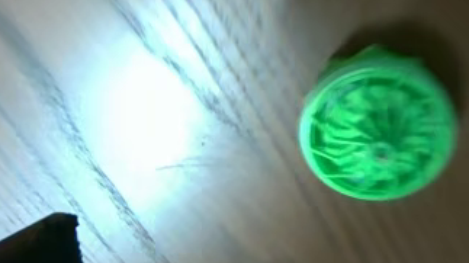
Hey, is the hand aimed at the ribbed green plastic disc to within about 2 centimeters? Return JSON.
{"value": false}
